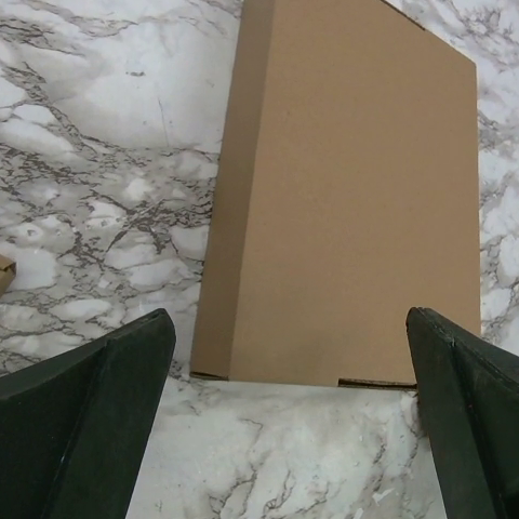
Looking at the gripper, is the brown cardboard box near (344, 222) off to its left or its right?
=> Right
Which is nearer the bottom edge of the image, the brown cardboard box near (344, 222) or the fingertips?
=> The fingertips
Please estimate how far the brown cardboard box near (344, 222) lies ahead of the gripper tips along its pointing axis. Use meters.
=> Approx. 0.09 meters
